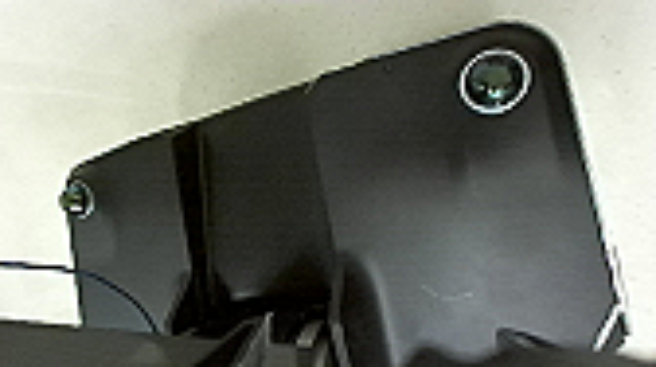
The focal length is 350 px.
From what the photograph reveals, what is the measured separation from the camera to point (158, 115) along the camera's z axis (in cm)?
77.2

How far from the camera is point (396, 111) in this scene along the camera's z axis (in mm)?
330

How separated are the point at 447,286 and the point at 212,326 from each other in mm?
267

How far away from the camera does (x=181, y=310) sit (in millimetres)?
423

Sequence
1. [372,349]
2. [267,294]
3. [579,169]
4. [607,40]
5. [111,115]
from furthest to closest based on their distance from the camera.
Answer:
[111,115], [607,40], [267,294], [372,349], [579,169]

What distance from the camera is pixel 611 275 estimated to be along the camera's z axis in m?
0.280

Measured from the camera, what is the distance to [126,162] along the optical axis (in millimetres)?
468

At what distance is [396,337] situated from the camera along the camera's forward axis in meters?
0.331

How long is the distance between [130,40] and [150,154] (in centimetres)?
46.7

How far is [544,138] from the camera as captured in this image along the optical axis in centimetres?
29.2

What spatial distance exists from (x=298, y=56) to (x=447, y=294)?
49.6 centimetres

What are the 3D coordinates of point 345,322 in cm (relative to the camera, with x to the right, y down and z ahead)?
(1.7, 12.8, 32.5)

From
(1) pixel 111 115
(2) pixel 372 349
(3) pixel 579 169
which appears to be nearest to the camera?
(3) pixel 579 169

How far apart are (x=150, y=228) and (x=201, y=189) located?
0.081 meters

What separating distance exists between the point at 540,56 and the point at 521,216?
0.134 metres

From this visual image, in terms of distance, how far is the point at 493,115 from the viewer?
303mm

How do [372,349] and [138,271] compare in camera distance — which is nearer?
[372,349]

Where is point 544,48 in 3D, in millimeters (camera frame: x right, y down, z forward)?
(178, -111, 289)

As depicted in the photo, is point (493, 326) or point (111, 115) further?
point (111, 115)

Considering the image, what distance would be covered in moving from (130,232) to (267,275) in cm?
20.0

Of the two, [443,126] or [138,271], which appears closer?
[443,126]

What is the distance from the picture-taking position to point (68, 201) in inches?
19.16

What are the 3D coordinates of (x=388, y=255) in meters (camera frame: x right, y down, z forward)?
(0.058, 0.069, 0.334)
